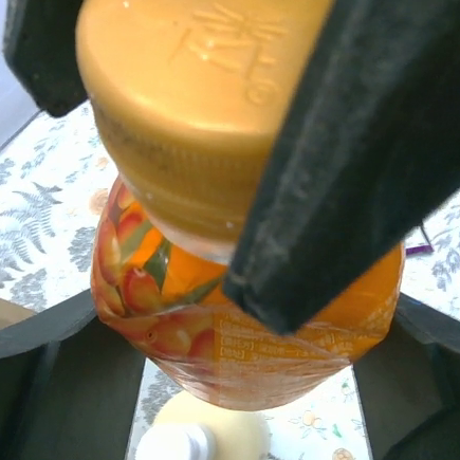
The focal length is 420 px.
Q: Can you tell me the distance from the gripper's fingers to the orange bottle at [195, 47]? A rough figure will do.
A: 11 cm
